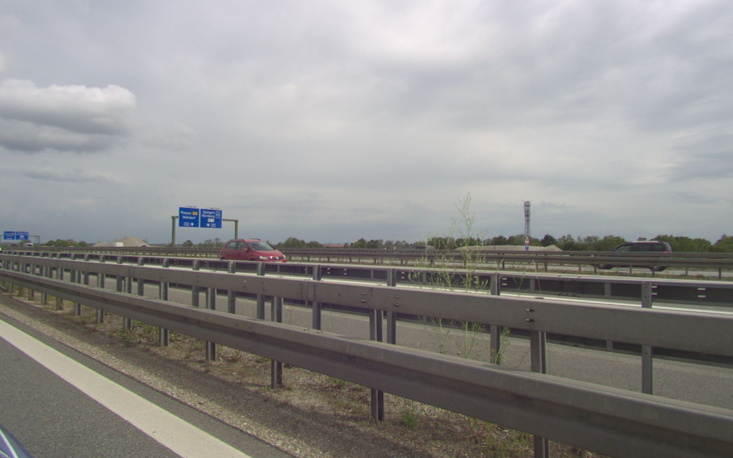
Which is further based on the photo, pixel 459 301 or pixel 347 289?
pixel 347 289

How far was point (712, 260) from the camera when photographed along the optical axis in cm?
1588

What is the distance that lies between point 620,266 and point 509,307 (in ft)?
43.3

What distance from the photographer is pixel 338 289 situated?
42.9 feet

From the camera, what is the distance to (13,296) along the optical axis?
456 inches

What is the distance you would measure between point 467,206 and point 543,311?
611 centimetres

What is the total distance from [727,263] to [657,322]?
36.0 feet

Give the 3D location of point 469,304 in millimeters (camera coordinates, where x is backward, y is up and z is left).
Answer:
(-10080, -1704, -2380)

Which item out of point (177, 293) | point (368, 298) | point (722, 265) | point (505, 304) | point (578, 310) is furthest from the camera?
point (722, 265)

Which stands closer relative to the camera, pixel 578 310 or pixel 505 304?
pixel 578 310

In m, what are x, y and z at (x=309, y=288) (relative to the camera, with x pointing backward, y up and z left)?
(-13.48, -1.82, 1.82)

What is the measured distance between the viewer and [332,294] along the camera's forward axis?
38.8 feet

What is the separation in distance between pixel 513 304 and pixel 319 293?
5182 mm

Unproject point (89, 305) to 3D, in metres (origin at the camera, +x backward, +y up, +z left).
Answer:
(-9.64, -1.73, 6.39)

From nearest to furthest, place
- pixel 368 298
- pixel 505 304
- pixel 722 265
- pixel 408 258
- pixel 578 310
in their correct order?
pixel 578 310, pixel 505 304, pixel 368 298, pixel 722 265, pixel 408 258

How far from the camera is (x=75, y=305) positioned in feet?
31.5

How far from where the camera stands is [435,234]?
426 centimetres

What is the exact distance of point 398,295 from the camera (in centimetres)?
1159

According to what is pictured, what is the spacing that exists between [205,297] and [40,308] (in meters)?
3.62

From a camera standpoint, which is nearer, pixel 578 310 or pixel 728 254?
pixel 578 310

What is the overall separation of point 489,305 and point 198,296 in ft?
24.7

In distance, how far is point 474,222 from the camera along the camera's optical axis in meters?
4.10

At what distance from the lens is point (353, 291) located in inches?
495
